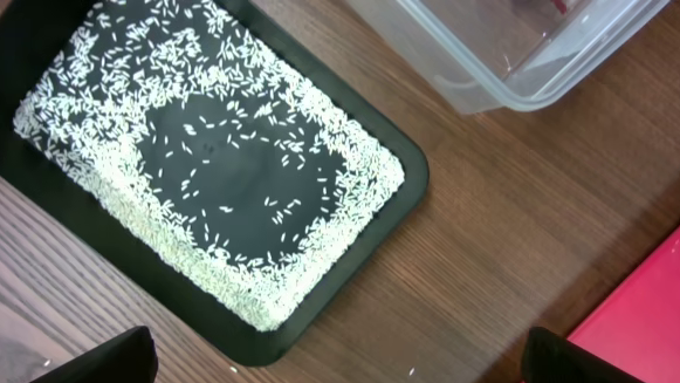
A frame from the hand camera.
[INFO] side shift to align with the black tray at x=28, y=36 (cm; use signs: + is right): -21
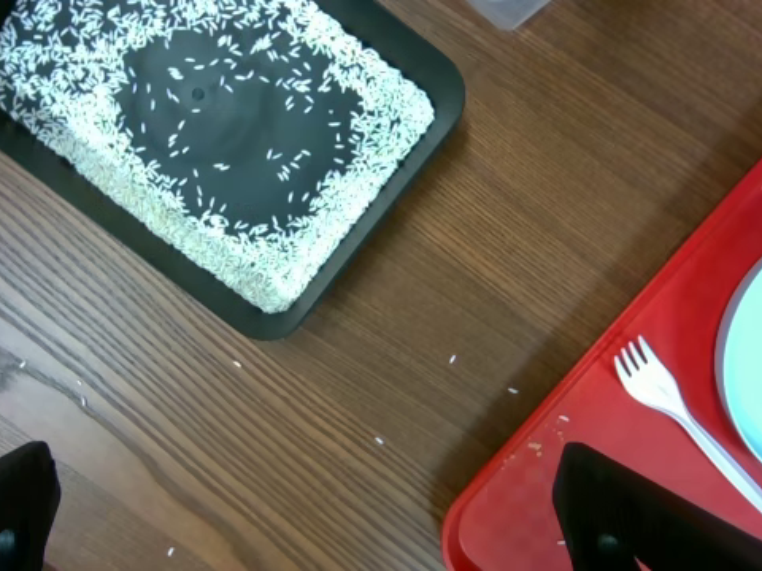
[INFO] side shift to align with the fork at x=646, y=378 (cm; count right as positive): +21
